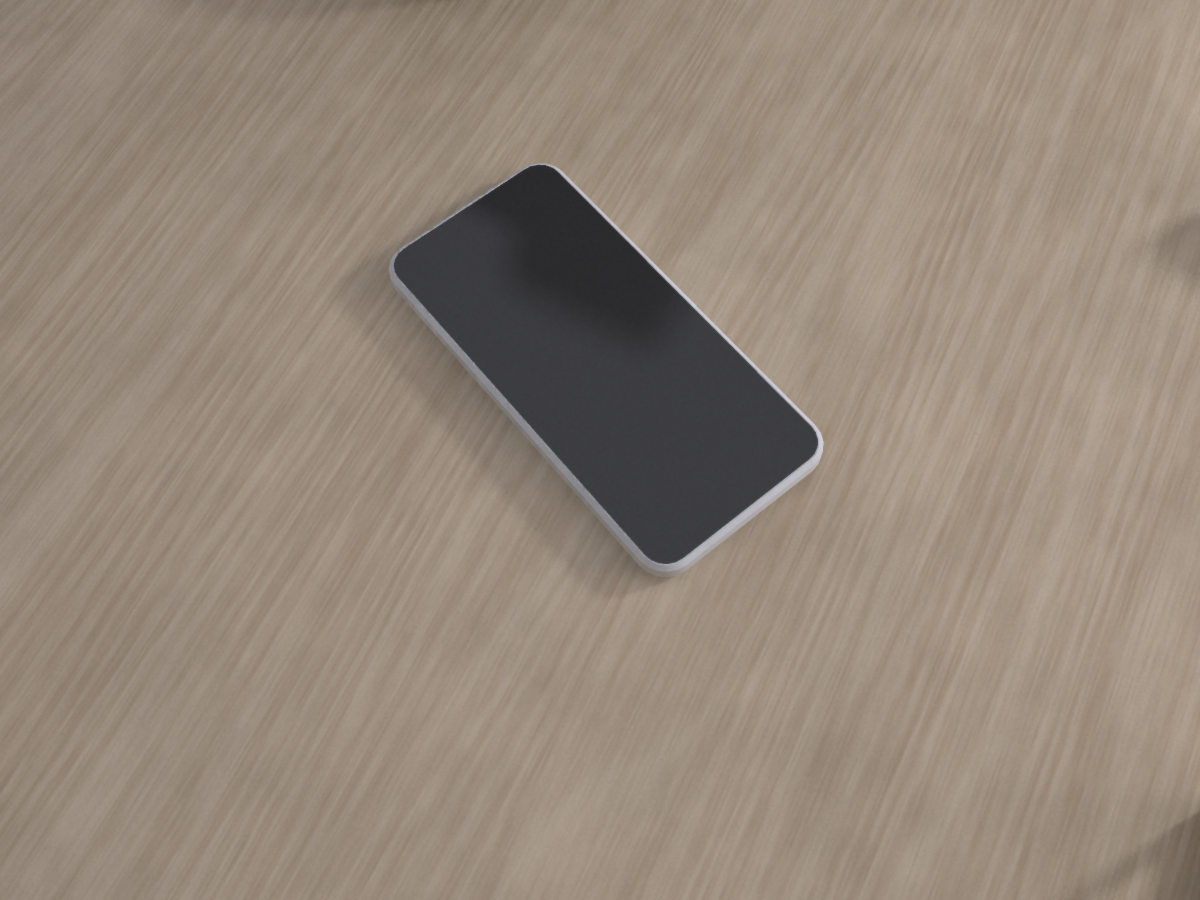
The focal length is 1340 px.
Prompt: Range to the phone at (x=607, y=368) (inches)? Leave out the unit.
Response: 17.9

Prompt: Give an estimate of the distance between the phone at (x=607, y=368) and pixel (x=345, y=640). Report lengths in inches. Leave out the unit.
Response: 4.9

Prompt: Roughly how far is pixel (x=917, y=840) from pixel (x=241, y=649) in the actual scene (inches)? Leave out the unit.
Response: 8.4

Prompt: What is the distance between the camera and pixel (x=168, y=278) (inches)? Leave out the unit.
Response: 19.0

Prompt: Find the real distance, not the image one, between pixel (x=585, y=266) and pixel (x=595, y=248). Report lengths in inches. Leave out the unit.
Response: 0.3

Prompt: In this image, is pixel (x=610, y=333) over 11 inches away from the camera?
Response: Yes

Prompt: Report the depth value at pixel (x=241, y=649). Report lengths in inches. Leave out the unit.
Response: 16.6

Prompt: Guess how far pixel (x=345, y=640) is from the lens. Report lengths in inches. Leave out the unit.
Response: 16.6

